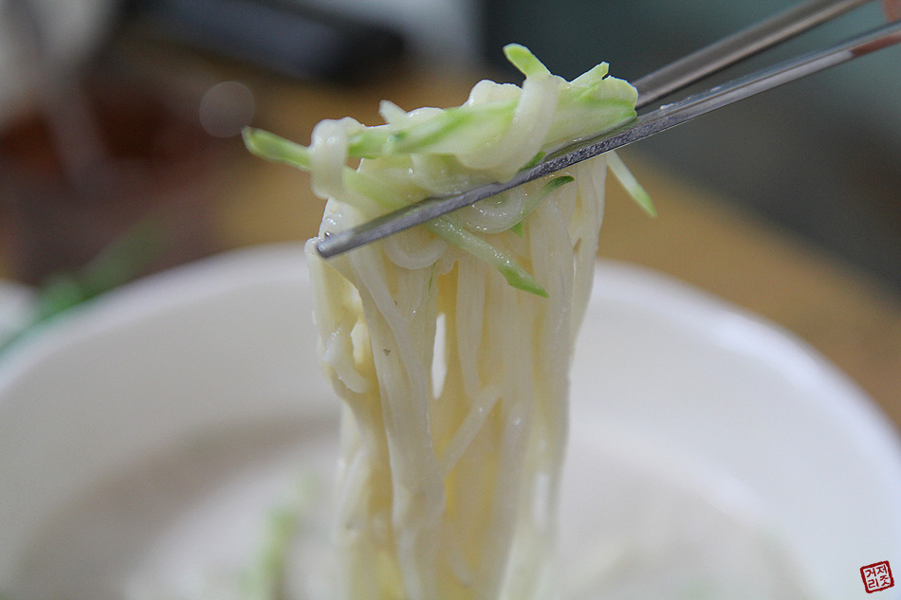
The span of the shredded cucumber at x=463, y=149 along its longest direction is 6.3 centimeters.
